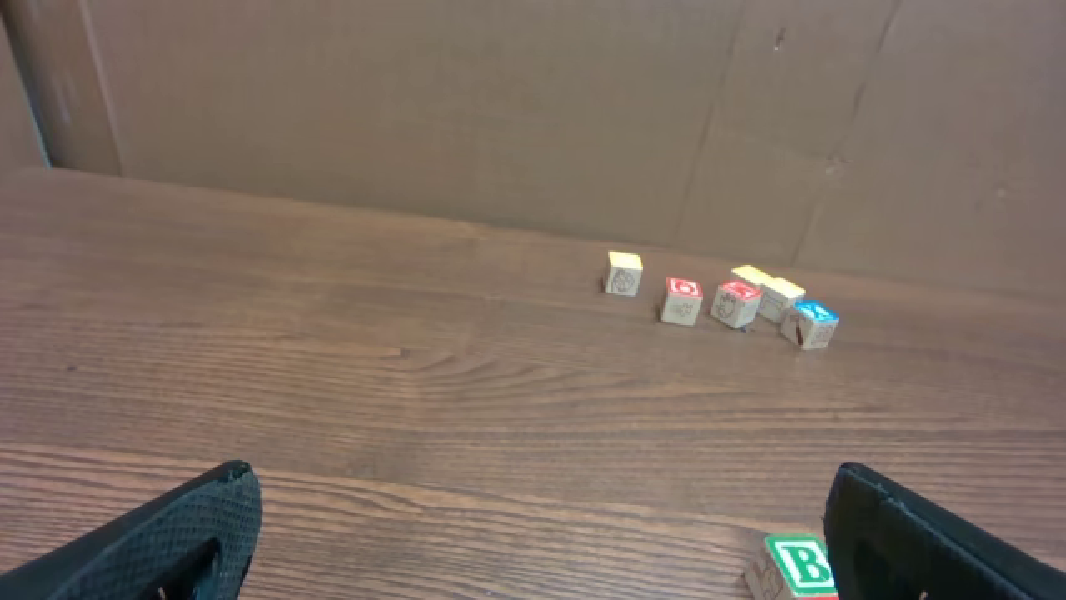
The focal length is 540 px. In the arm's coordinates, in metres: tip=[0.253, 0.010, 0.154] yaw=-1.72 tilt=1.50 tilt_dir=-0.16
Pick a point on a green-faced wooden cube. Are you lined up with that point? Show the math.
Green-faced wooden cube: at (790, 574)
Where the gripper would land if it went straight down: below the picture
Offset right in the picture ≈ 0.137 m
Offset up in the picture ≈ 0.084 m
Picture right, in the arm's axes = (cos(yaw), sin(yaw)) = (cos(-1.72), sin(-1.72)) = (-0.149, -0.989)
Picture up, in the arm's axes = (-sin(yaw), cos(yaw)) = (0.989, -0.149)
Move = offset right * picture right + offset up * picture up = 0.137 * (-0.149, -0.989) + 0.084 * (0.989, -0.149) = (0.063, -0.148) m
Target = tip + move = (0.253, 0.010) + (0.063, -0.148) = (0.316, -0.138) m
Length of the move = sqrt(0.063^2 + (-0.148)^2) = 0.161 m
Lined up (within 0.02 m)? 0.161 >= 0.02, so no
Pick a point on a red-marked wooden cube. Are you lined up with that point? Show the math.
Red-marked wooden cube: at (683, 300)
Where the gripper would land if it went straight down: below the picture
Offset right in the picture ≈ 0.150 m
Offset up in the picture ≈ 0.343 m
Picture right, in the arm's axes = (cos(yaw), sin(yaw)) = (cos(-1.72), sin(-1.72)) = (-0.149, -0.989)
Picture up, in the arm's axes = (-sin(yaw), cos(yaw)) = (0.989, -0.149)
Move = offset right * picture right + offset up * picture up = 0.150 * (-0.149, -0.989) + 0.343 * (0.989, -0.149) = (0.317, -0.199) m
Target = tip + move = (0.253, 0.010) + (0.317, -0.199) = (0.570, -0.189) m
Length of the move = sqrt(0.317^2 + (-0.199)^2) = 0.374 m
Lined up (within 0.02 m)? 0.374 >= 0.02, so no
